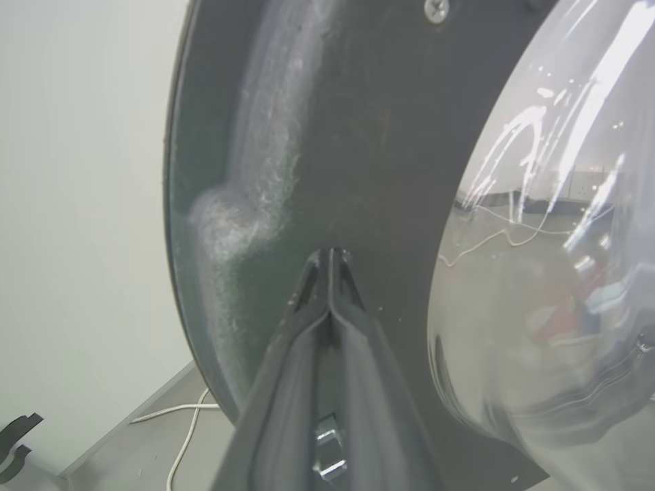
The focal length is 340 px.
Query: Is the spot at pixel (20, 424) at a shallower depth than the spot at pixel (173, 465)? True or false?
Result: True.
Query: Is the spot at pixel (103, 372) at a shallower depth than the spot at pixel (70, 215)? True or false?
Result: False.
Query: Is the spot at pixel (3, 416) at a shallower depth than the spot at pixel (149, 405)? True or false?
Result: True.
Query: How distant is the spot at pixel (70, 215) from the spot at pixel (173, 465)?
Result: Approximately 47.6 centimeters.
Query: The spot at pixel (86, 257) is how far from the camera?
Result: Approximately 48.6 centimeters.
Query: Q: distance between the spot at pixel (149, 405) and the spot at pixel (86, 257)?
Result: Approximately 34.1 centimeters.
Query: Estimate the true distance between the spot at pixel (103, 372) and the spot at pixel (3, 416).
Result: Approximately 13.0 centimeters.
